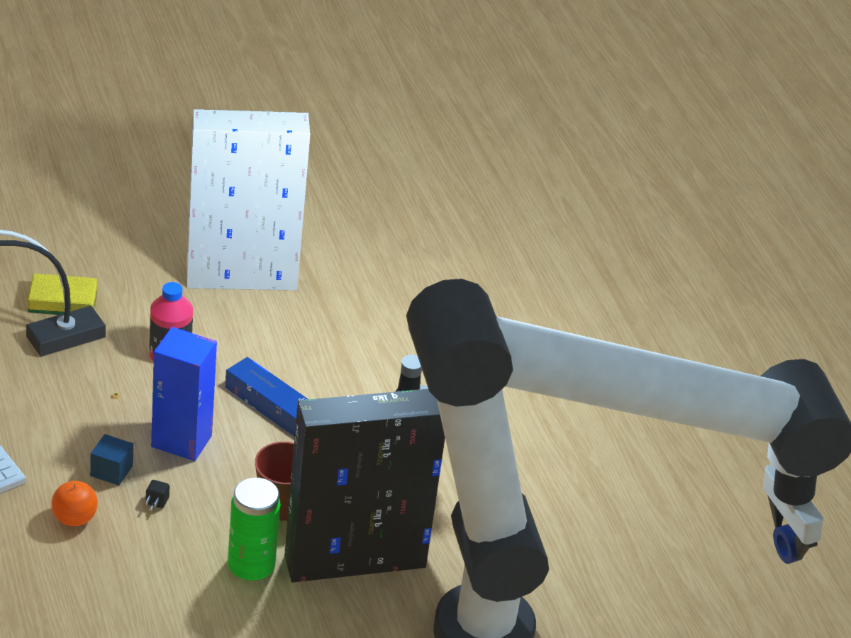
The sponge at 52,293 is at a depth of 3.40 m.
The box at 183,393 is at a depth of 3.11 m.
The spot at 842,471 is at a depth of 3.32 m.
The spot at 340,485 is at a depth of 2.92 m.
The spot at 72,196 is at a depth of 3.64 m.
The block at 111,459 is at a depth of 3.11 m.
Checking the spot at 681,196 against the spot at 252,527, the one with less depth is the spot at 252,527.
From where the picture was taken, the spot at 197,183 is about 3.36 m away.
